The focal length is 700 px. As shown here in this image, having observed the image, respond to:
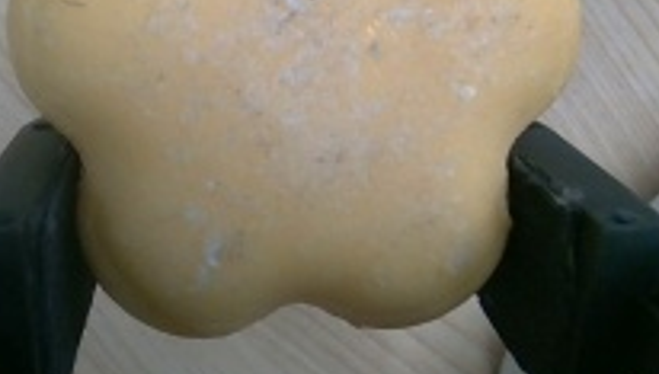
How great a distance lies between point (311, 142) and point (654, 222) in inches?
1.34

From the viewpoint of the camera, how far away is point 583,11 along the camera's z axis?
172 millimetres

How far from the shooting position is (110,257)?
0.073 meters

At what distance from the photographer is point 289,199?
7.1 centimetres

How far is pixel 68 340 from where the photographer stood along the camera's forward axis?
74 mm

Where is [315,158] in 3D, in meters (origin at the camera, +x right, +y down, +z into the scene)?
(-0.002, -0.003, 0.071)

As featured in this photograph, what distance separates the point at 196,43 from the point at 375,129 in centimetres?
2.0

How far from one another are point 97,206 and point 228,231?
0.014 meters

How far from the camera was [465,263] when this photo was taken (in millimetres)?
79

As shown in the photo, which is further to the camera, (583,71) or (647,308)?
(583,71)

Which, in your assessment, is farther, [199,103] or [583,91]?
[583,91]

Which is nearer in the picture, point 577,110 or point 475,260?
point 475,260

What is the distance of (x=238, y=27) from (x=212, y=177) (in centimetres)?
1.5

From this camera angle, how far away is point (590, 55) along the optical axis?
17.5cm

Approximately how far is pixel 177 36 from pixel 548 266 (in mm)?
46

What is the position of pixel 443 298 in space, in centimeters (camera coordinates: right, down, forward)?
(1.2, 1.2, 7.9)

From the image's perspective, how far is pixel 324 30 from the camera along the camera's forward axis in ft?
0.221

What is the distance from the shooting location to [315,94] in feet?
0.226

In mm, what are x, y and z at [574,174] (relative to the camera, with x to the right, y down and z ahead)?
(26, -2, 80)

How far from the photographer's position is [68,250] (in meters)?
0.073

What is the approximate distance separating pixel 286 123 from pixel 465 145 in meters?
0.020
